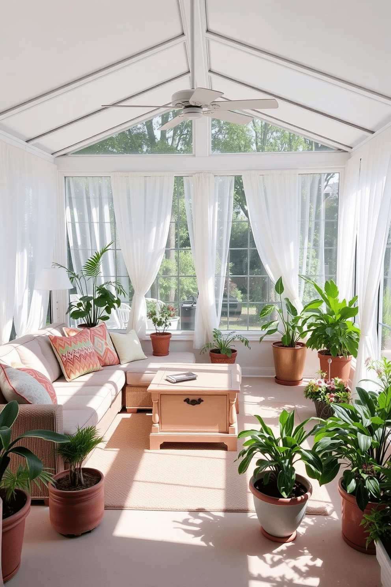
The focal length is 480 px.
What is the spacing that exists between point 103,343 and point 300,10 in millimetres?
3492

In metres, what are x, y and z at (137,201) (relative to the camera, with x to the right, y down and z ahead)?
(-0.73, -1.15, 5.96)

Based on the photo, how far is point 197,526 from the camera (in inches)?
114

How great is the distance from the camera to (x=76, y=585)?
238 cm

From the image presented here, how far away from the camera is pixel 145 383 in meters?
4.84

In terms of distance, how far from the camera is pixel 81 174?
6.02 metres

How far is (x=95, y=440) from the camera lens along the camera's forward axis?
2855mm

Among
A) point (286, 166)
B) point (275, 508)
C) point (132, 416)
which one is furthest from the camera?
point (286, 166)

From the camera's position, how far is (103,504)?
295 cm

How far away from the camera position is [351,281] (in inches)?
225

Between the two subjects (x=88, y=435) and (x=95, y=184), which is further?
(x=95, y=184)

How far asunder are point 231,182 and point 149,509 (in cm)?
412

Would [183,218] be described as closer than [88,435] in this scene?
No

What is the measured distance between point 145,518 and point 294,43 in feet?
11.5

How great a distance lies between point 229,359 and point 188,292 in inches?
42.4

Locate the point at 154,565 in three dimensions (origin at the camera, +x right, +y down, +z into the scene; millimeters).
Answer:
(-220, 1449, 2539)

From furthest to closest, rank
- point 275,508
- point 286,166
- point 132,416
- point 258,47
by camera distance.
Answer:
1. point 286,166
2. point 132,416
3. point 258,47
4. point 275,508

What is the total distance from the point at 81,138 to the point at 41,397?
11.6 ft

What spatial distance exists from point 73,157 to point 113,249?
126 centimetres

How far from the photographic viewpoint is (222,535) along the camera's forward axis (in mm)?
2809

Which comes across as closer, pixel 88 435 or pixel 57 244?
pixel 88 435

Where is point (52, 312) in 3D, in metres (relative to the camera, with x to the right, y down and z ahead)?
(-1.81, 0.24, 6.00)

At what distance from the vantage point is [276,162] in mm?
5949
